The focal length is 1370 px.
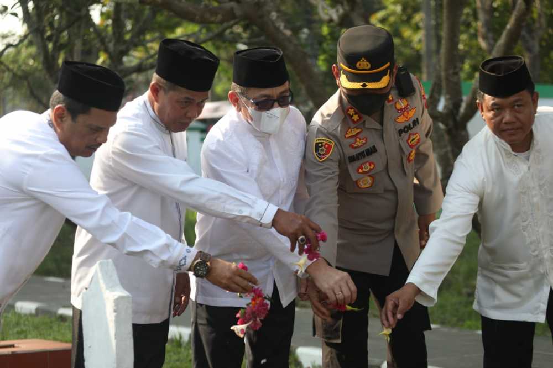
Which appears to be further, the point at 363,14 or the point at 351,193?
the point at 363,14

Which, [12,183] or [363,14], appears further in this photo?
[363,14]

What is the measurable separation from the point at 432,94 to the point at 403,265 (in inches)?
285

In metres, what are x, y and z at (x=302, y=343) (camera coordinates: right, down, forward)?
(0.23, 1.41, 12.07)

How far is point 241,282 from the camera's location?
617 cm

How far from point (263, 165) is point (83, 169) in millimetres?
33744

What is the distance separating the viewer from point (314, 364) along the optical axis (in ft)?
36.5

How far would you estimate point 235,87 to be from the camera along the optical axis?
23.1ft

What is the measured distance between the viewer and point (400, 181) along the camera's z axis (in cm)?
758

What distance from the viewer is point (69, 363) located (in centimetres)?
809

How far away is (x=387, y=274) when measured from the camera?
298 inches

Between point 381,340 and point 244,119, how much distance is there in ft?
17.5

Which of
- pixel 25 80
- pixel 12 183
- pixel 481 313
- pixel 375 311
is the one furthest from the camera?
pixel 25 80

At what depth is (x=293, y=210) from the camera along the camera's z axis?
758 centimetres

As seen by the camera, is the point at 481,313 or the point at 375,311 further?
the point at 375,311

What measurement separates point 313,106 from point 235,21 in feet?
6.24

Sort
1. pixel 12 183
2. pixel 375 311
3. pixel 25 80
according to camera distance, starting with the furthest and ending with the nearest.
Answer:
pixel 25 80 → pixel 375 311 → pixel 12 183

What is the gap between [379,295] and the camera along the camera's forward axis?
7.78 metres

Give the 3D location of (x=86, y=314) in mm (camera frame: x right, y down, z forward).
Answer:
(-706, 486, 5110)

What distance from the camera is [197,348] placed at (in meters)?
7.35

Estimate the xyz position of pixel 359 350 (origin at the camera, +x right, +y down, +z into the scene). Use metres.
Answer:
(0.46, 0.92, 7.60)

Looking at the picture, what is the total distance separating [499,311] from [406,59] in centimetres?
3288

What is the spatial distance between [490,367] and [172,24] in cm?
1804
